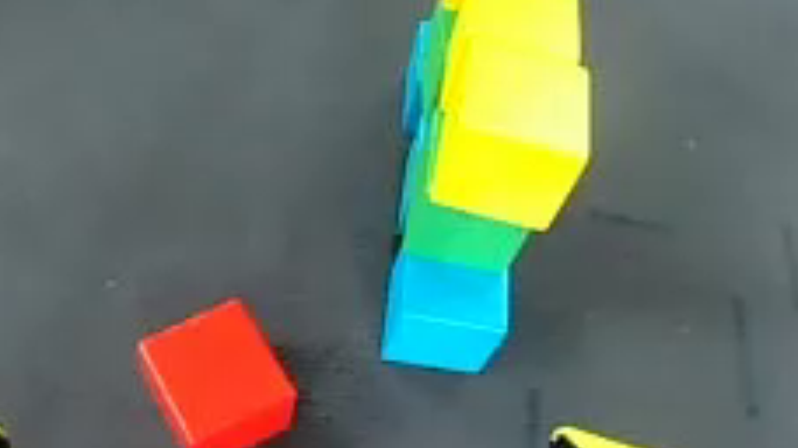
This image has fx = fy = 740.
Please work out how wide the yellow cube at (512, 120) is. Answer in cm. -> ~3.2 centimeters
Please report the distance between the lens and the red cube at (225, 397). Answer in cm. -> ~17.4 centimeters
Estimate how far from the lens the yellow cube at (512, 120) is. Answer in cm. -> ~15.6 centimeters
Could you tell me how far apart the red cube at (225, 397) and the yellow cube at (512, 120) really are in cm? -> ~9.3 centimeters
